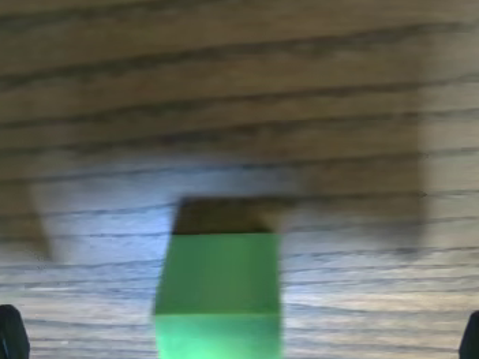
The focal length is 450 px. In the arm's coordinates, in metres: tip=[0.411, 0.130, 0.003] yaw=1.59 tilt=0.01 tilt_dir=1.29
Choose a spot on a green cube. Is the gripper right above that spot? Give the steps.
Green cube: at (220, 314)
Where the gripper would land: (242, 333)
Offset right in the image ≈ -0.005 m
Offset up in the image ≈ 0.013 m
Image right, in the arm's axes = (cos(yaw), sin(yaw)) = (cos(1.59), sin(1.59)) = (-0.019, 1.000)
Image up, in the arm's axes = (-sin(yaw), cos(yaw)) = (-1.000, -0.019)
Move = offset right × image right + offset up × image up = -0.005 × (-0.019, 1.000) + 0.013 × (-1.000, -0.019) = (-0.013, -0.005) m
Target = tip + move = (0.411, 0.130) + (-0.013, -0.005) = (0.398, 0.125) m
Length of the move = √((-0.013)² + (-0.005)²) = 0.014 m
Lined up (within 0.02 m)? 0.014 < 0.02, so yes
